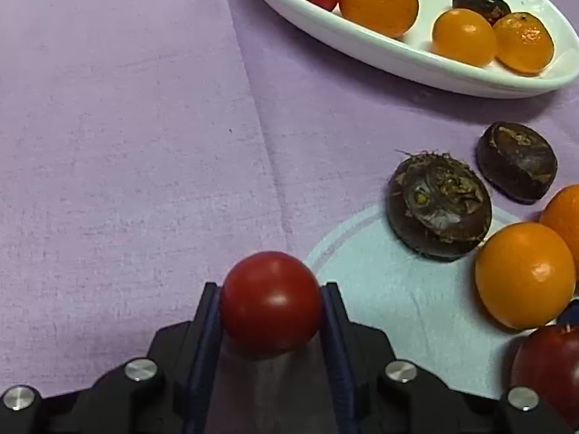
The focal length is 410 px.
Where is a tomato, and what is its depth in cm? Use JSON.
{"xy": [270, 297], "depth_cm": 10.4}
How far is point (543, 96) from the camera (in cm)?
22.0
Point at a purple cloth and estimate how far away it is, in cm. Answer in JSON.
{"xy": [11, 173], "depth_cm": 14.4}
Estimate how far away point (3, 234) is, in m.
0.129
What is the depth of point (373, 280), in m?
0.136
